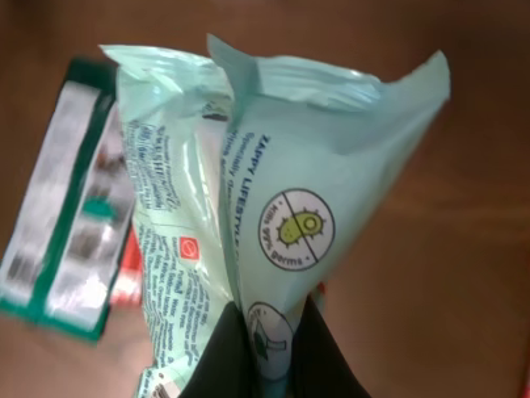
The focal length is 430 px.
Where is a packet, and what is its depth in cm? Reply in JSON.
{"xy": [50, 285], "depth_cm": 45.6}
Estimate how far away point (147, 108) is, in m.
0.118
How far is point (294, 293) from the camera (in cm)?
8.1
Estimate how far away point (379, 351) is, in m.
0.425
